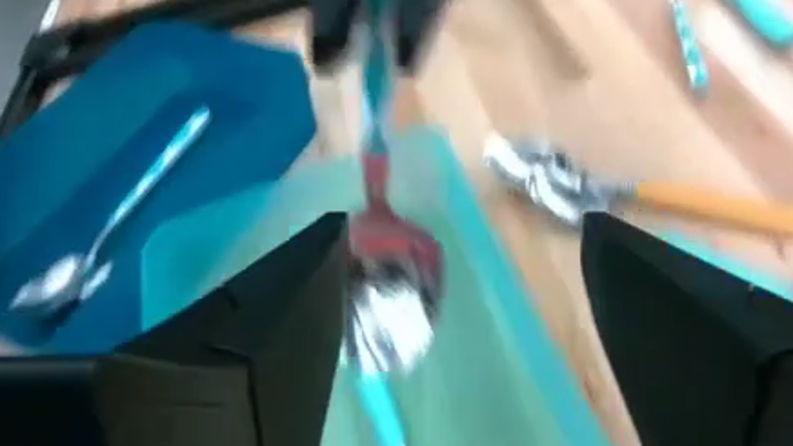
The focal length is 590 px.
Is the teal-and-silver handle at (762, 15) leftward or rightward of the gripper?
Right
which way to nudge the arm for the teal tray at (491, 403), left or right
Right
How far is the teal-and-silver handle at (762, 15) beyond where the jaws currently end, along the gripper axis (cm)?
Approximately 35.1 centimeters
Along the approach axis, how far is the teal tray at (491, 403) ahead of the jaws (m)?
Approximately 0.141 meters
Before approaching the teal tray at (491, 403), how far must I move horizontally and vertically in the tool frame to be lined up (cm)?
Right 3.1 centimeters / down 17.6 centimeters
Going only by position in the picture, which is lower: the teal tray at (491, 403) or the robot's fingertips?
The teal tray at (491, 403)
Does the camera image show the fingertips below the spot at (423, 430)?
No
